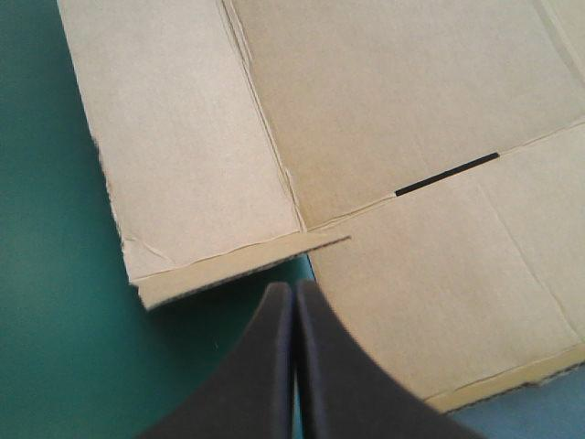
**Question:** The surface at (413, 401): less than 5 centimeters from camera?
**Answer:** nope

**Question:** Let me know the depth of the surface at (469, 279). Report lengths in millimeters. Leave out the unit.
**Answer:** 258

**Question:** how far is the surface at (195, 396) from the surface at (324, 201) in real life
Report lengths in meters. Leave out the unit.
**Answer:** 0.211

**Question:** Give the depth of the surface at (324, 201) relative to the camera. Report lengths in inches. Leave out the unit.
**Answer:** 10.9

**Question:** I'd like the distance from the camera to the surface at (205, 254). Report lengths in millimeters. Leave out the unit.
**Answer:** 238

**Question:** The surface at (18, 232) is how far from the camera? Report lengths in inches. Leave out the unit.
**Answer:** 10.7

